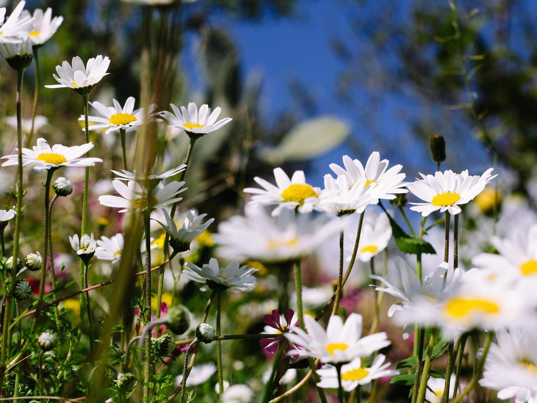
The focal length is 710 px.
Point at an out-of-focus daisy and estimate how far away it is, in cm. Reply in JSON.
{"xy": [273, 235], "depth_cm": 22.8}
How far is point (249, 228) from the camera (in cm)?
22.9
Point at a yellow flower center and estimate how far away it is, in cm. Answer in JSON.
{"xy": [470, 307], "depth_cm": 21.1}
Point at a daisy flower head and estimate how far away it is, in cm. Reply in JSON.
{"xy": [337, 340], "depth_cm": 23.2}
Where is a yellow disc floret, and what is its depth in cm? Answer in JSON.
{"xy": [298, 193], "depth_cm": 25.8}
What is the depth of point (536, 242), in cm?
22.3
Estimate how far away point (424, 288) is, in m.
0.272
